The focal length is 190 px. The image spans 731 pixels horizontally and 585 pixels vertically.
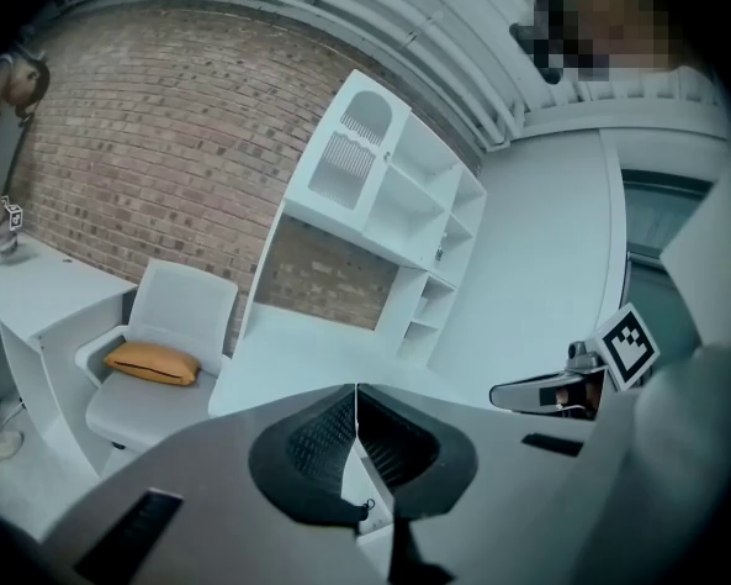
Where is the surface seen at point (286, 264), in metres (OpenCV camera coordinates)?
(-0.371, -0.133, 0.831)

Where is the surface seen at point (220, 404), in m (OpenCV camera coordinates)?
(-0.302, 0.236, 0.289)

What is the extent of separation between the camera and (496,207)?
1206 millimetres

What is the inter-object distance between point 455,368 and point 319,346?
0.95m

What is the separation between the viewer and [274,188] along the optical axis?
72.6 cm

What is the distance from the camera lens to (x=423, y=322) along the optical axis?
925 mm

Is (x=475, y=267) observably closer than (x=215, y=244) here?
No

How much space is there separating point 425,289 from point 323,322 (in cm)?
66.1

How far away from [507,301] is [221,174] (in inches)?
65.40

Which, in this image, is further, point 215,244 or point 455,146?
point 455,146

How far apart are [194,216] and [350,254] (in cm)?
77.0

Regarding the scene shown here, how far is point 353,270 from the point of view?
1.01 metres

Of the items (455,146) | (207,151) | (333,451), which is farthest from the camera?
(455,146)

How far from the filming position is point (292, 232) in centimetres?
80.9

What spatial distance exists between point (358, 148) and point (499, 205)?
1.21 meters

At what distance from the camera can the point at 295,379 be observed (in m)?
0.49

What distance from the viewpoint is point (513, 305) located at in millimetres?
991

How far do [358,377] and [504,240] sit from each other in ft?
4.21

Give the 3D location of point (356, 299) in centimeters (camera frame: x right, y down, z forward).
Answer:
(-4.9, 3.9, 105.9)

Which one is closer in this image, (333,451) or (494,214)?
(333,451)

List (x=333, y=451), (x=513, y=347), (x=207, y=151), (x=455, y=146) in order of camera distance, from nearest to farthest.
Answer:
(x=333, y=451) → (x=207, y=151) → (x=513, y=347) → (x=455, y=146)

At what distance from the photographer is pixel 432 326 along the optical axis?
963mm

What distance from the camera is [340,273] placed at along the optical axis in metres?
0.97
